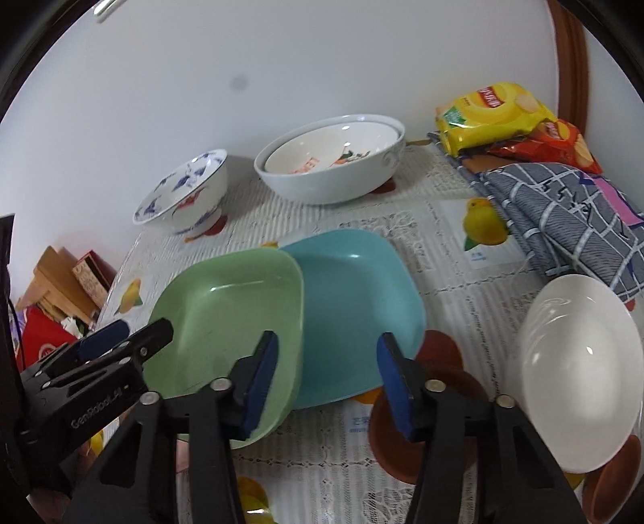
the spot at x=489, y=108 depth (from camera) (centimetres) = 22.7
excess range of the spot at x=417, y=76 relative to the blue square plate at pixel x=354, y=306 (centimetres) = 8.9
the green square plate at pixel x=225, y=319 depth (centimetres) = 18.2
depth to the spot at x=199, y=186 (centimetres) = 26.3
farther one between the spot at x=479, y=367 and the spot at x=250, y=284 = spot at x=250, y=284
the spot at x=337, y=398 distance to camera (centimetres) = 13.5
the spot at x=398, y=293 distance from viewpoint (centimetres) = 18.0
